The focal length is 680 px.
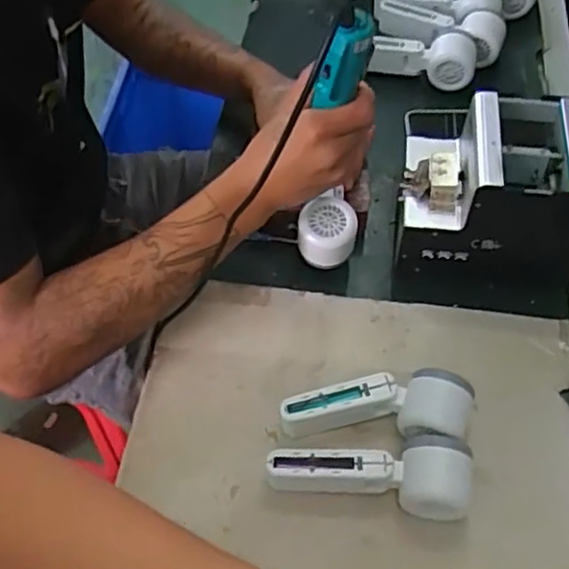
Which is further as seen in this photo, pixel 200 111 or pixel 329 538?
pixel 200 111

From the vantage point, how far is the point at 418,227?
2.086 feet

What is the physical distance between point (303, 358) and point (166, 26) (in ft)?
1.443

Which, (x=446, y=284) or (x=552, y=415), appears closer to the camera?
(x=552, y=415)

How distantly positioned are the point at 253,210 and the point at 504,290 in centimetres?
27.3

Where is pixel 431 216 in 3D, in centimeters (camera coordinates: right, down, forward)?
(13.9, -6.5, 64.1)

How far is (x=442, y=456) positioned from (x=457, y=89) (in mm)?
495

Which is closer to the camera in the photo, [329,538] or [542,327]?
[329,538]

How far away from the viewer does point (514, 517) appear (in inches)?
21.85

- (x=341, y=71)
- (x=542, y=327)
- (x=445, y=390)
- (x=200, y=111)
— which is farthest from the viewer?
(x=200, y=111)

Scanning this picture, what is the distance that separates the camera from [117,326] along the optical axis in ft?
1.902

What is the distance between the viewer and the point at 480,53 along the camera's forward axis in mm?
837

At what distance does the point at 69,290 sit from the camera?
56.0cm

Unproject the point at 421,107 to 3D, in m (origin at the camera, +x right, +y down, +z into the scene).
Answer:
(0.166, -0.215, 0.823)

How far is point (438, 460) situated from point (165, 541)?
0.870 feet

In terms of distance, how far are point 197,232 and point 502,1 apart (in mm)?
566

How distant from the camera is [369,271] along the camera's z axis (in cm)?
71.5

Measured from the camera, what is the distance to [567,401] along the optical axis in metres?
0.611

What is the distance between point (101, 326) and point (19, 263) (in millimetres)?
82

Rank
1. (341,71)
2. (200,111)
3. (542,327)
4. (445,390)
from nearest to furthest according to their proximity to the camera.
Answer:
(341,71)
(445,390)
(542,327)
(200,111)

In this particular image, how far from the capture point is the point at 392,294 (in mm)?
700

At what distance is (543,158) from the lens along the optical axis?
2.039 feet

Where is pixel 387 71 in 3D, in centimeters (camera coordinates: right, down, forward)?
(12.9, -26.6, 84.9)
